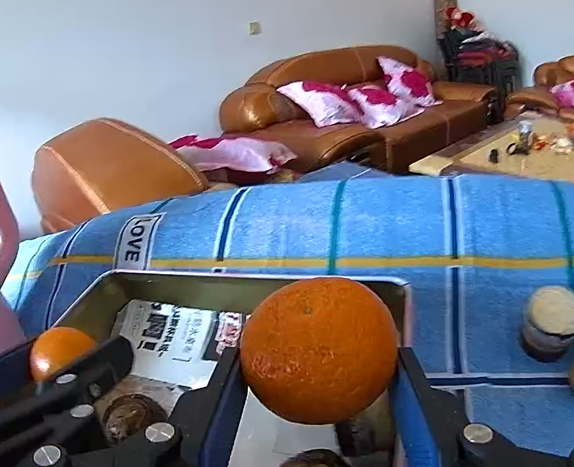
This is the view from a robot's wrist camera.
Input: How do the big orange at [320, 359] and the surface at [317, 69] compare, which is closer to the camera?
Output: Of the surface at [317, 69] and the big orange at [320, 359], the one nearer the lens is the big orange at [320, 359].
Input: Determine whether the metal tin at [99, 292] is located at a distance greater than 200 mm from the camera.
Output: yes
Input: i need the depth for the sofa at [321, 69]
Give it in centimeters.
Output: From where the picture was taken, the sofa at [321, 69] is about 249.8 cm away.
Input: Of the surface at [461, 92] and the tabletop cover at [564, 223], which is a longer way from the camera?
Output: Comparing the tabletop cover at [564, 223] and the surface at [461, 92], the more distant object is the surface at [461, 92].
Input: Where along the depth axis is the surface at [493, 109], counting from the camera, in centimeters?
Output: From the lens, the surface at [493, 109] is about 288.1 cm away.
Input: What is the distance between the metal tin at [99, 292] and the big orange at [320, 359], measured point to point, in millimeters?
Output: The straight-line distance between the metal tin at [99, 292] and the big orange at [320, 359] is 201 mm.
